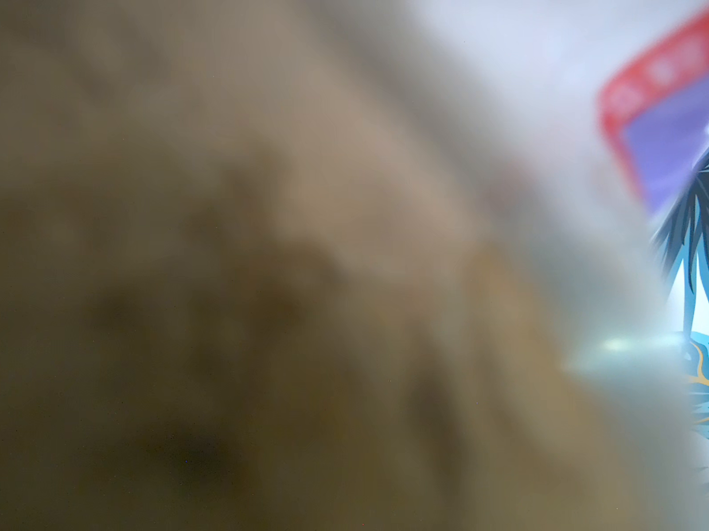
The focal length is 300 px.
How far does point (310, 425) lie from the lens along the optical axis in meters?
0.05

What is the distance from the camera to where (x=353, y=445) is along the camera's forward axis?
0.174ft

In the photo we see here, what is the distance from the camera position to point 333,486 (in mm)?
63

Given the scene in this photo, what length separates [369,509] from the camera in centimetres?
6.2

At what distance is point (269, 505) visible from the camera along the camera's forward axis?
0.184 ft
